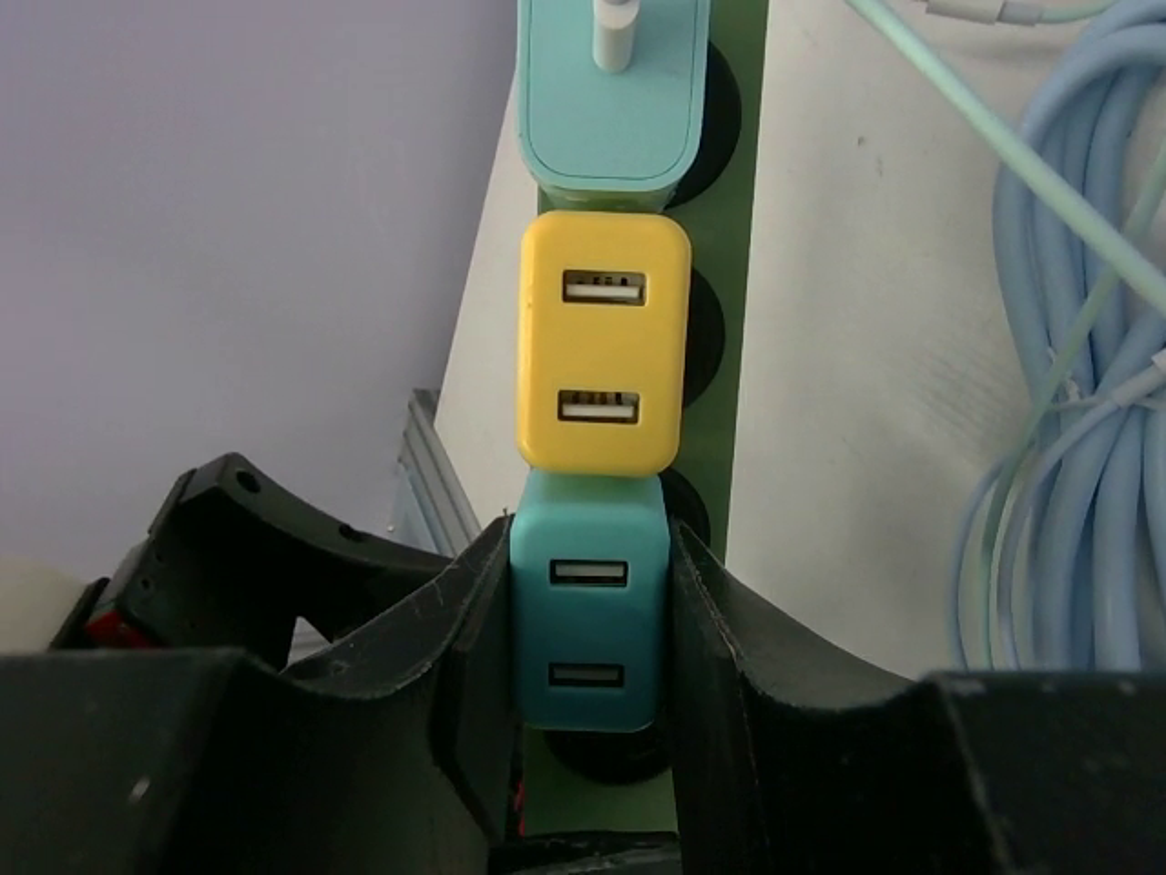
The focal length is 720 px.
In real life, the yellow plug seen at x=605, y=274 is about 38 mm long.
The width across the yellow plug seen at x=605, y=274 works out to 24 mm.
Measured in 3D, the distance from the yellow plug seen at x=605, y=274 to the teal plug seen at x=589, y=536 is 40 mm.
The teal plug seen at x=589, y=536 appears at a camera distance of 113 mm.
